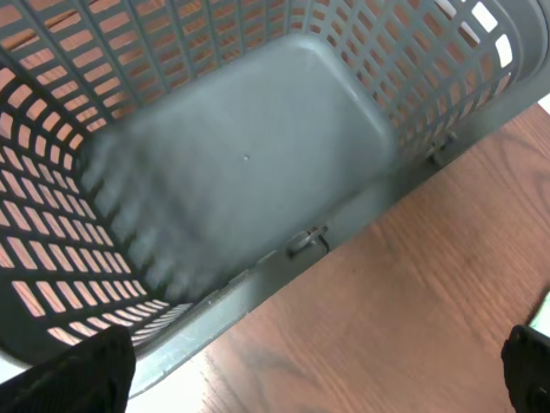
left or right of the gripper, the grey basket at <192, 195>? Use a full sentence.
The lateral correction needed for the grey basket at <192, 195> is to the left.

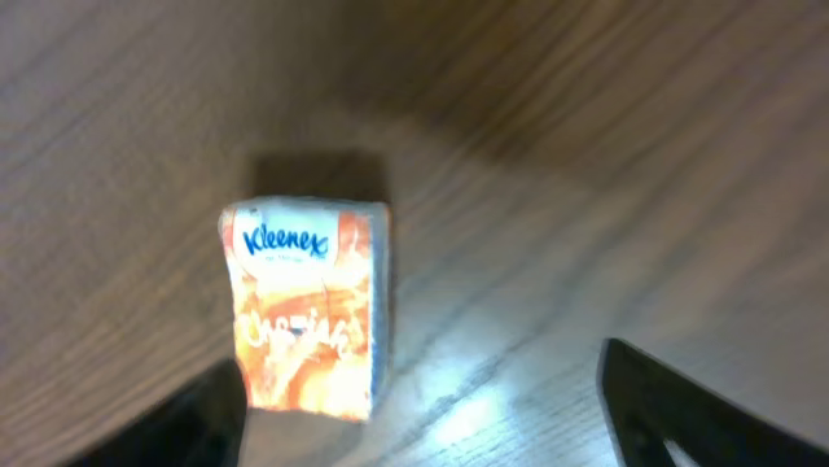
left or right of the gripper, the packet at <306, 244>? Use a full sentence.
The lateral correction needed for the packet at <306, 244> is to the left.

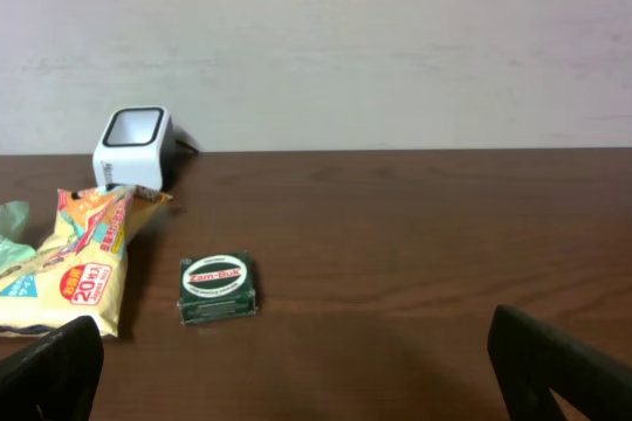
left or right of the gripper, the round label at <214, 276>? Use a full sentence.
The lateral correction needed for the round label at <214, 276> is to the left.

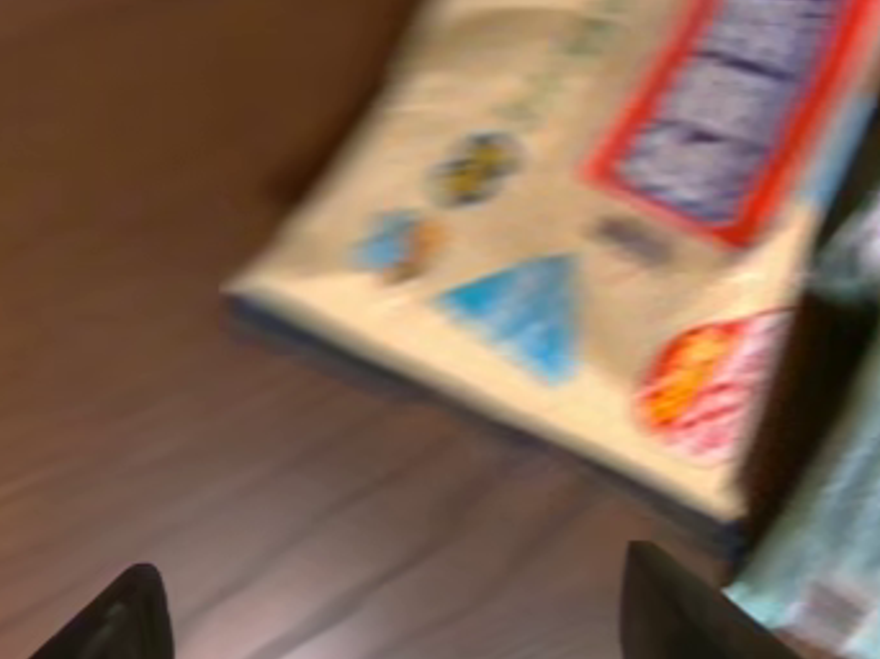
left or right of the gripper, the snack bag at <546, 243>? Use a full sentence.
The lateral correction needed for the snack bag at <546, 243> is to the right.

